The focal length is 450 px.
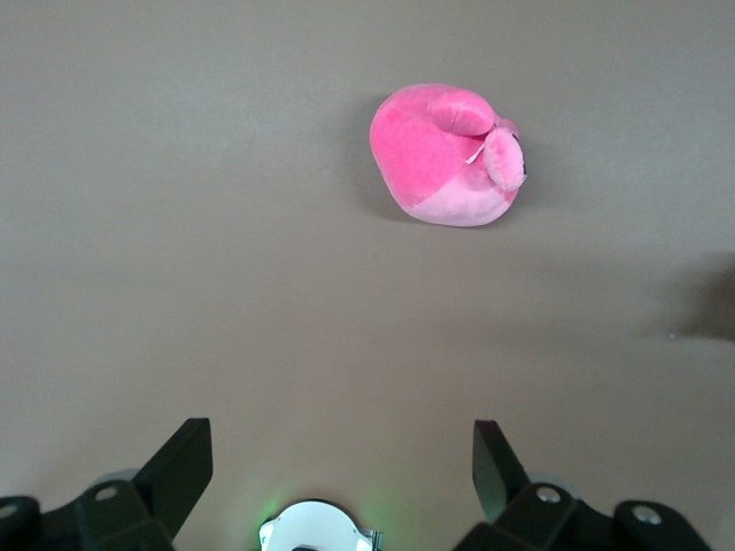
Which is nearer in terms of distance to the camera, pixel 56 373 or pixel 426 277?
pixel 426 277

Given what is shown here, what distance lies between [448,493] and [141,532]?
0.680 meters

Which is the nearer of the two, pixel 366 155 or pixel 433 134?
pixel 433 134

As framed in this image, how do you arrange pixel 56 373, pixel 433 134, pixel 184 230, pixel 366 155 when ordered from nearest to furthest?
pixel 433 134 → pixel 366 155 → pixel 184 230 → pixel 56 373

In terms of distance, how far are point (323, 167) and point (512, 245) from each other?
272mm

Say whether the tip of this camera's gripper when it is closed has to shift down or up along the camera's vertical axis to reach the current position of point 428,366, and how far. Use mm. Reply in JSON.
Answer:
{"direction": "down", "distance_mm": 62}

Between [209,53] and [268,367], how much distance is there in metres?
0.439

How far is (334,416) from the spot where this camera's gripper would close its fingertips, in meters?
0.530

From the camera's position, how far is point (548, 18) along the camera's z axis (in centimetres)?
52.4

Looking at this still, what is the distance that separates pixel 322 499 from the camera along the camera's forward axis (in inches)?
27.91

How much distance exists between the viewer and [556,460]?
653mm

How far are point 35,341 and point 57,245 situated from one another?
168mm

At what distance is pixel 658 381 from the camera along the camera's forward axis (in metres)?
0.611

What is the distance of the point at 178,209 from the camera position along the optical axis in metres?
0.623

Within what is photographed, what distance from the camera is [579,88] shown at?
0.538 m

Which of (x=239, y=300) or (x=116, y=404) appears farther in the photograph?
(x=116, y=404)

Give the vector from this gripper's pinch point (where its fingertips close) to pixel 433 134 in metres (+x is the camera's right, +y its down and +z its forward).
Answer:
(0.072, -0.205, 0.272)

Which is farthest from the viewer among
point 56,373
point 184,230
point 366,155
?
point 56,373

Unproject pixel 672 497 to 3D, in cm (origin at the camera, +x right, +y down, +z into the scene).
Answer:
(44.2, 31.9, 64.7)

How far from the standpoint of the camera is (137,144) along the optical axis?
1.995ft

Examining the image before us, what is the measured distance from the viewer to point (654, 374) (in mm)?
610

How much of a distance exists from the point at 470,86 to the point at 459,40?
55 millimetres

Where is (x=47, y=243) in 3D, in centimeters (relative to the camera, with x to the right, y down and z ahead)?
(-48.0, -5.4, 65.5)

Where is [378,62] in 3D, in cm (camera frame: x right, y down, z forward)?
(0.9, -27.2, 55.3)

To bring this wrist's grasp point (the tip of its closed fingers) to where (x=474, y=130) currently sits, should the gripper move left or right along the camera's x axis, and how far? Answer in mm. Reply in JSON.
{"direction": "right", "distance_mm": 104}

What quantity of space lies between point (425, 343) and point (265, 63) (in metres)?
0.430

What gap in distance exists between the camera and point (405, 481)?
68.6cm
